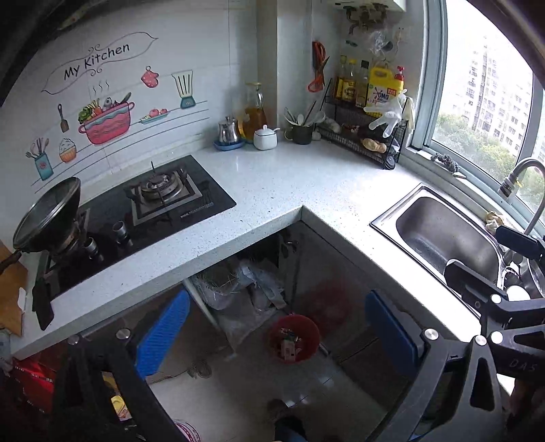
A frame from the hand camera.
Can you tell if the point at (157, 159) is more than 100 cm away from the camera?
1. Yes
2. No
2
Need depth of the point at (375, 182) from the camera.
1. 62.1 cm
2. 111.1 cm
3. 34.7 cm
1
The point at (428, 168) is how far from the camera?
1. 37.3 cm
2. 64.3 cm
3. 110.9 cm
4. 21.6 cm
2
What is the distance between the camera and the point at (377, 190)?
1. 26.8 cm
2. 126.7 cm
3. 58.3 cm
3
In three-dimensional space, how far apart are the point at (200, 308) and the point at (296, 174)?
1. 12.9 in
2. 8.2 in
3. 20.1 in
3
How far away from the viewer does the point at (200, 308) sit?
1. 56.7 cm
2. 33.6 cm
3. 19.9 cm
1
